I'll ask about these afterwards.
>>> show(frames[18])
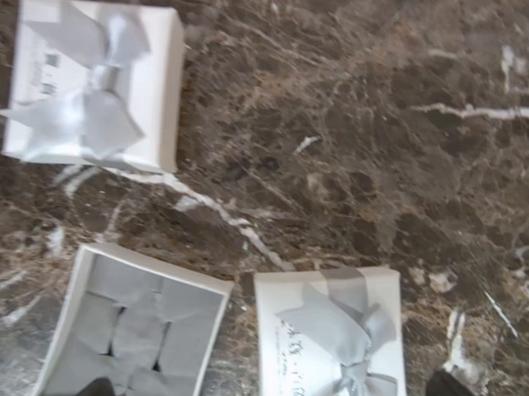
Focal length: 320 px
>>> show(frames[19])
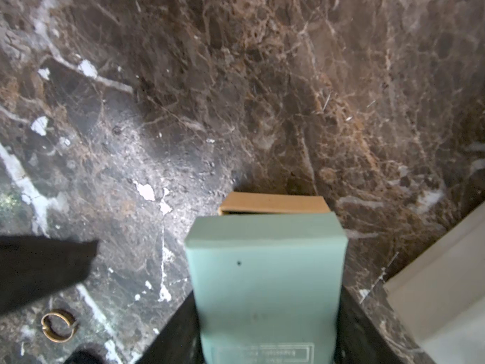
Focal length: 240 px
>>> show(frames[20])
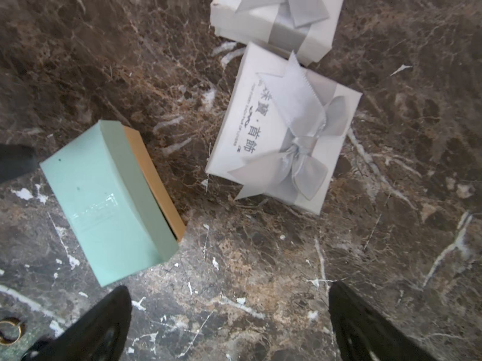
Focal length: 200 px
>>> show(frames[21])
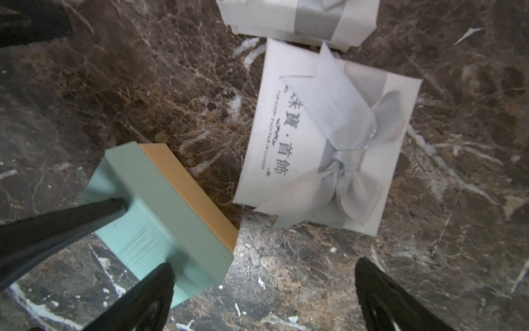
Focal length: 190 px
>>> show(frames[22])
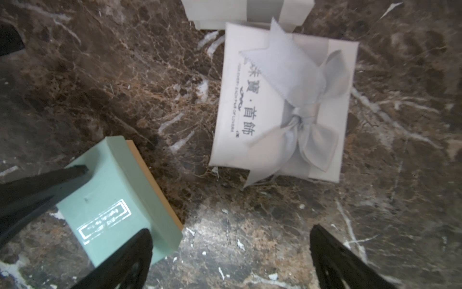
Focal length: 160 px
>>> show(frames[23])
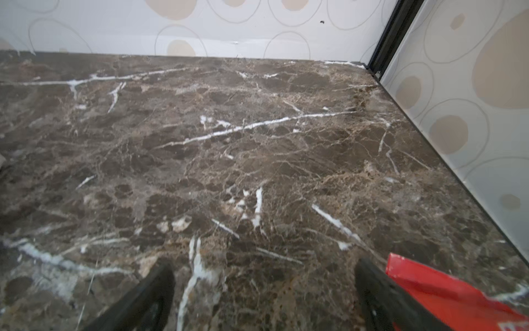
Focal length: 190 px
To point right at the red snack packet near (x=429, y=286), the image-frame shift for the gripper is down.
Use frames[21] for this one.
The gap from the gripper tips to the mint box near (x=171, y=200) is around 2 inches.
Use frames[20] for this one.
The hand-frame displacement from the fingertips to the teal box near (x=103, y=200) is 3 inches to the left, 1 inch up and 1 inch forward.
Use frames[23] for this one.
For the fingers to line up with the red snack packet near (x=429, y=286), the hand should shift 4 inches to the right.
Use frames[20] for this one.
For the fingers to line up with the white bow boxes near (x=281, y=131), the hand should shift 1 inch to the right.
